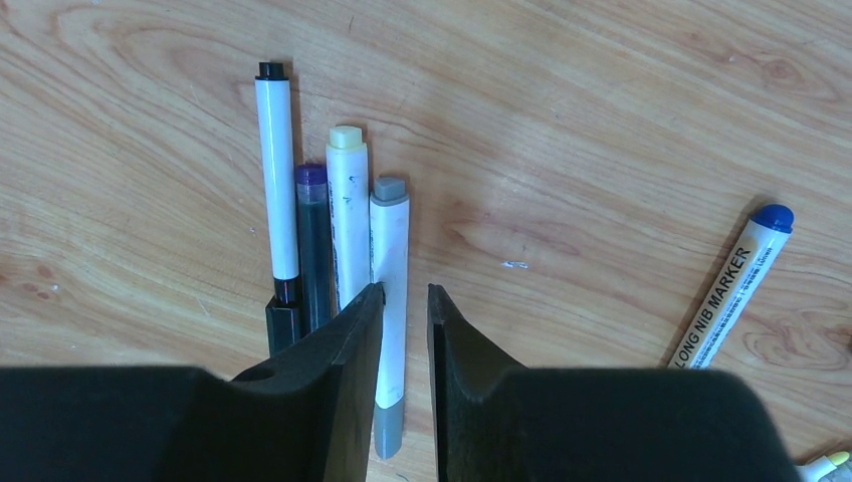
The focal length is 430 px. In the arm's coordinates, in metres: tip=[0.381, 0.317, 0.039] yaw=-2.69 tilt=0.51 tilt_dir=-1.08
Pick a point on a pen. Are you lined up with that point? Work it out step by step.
Pen: pixel (270, 80)
Going straight down, the gripper lands at: (406, 285)
Error right in the image ≈ -0.038 m
Error up in the image ≈ 0.070 m
Image right, in the arm's axes = (cos(yaw), sin(yaw)) = (cos(-2.69), sin(-2.69)) = (-0.900, -0.436)
Image up, in the arm's axes = (-sin(yaw), cos(yaw)) = (0.436, -0.900)
Move = error right × image right + error up × image up = -0.038 × (-0.900, -0.436) + 0.070 × (0.436, -0.900) = (0.065, -0.046) m
Goal = tip + move = (0.381, 0.317) + (0.065, -0.046) = (0.446, 0.271) m
Distance to move = √(0.065² + (-0.046)²) = 0.080 m
Lined up (within 0.02 m)? 0.080 ≥ 0.02, so no
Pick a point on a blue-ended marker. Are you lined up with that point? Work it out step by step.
Blue-ended marker: pixel (768, 231)
Going straight down, the gripper lands at: (406, 285)
Error right in the image ≈ 0.120 m
Error up in the image ≈ 0.023 m
Image right, in the arm's axes = (cos(yaw), sin(yaw)) = (cos(-2.69), sin(-2.69)) = (-0.900, -0.436)
Image up, in the arm's axes = (-sin(yaw), cos(yaw)) = (0.436, -0.900)
Move = error right × image right + error up × image up = 0.120 × (-0.900, -0.436) + 0.023 × (0.436, -0.900) = (-0.098, -0.073) m
Goal = tip + move = (0.381, 0.317) + (-0.098, -0.073) = (0.283, 0.244) m
Distance to move = √((-0.098)² + (-0.073)²) = 0.122 m
Lined up (within 0.02 m)? 0.122 ≥ 0.02, so no
